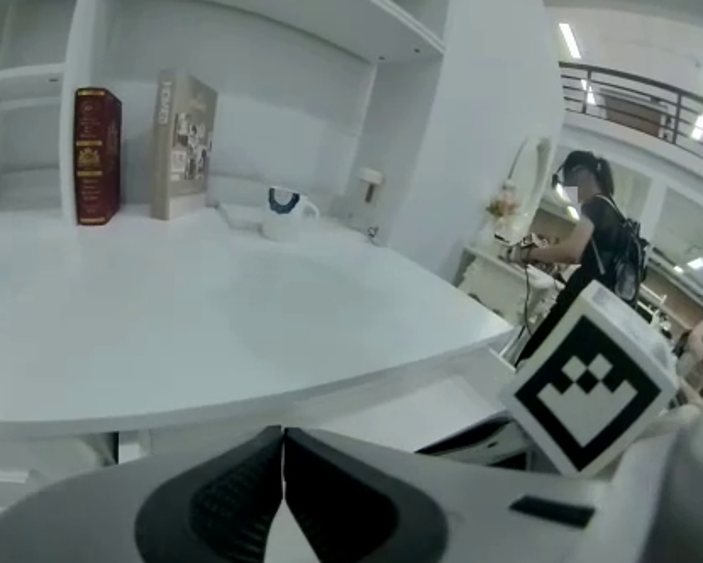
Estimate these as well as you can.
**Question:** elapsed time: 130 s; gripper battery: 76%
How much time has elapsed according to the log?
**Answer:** 130 s

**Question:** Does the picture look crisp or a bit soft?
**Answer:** It looks a bit soft, with fine details smeared.

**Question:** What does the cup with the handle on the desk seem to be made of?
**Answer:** Glazed ceramic

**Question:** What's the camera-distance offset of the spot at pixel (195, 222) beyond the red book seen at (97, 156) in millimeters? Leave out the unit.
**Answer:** 183

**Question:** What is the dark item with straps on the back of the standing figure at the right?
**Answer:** A backpack

